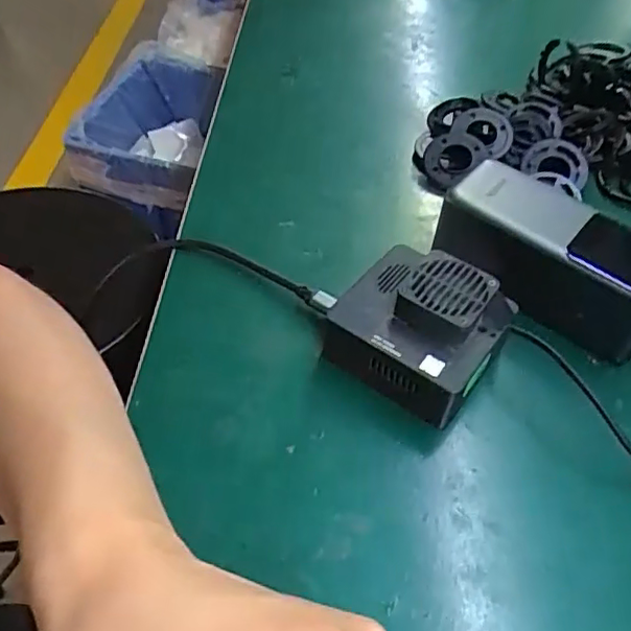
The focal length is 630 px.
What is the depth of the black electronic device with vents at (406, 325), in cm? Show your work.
Opposite edges: (349, 287), (485, 370)
Actual size ≈ 8.2 cm
Size in pixels = √((485 - 349)² + (370 - 287)²) = 159 px
Distance = focal length × actual size / size in pixels = 630 × 8.2 / 159 = 32.5 cm
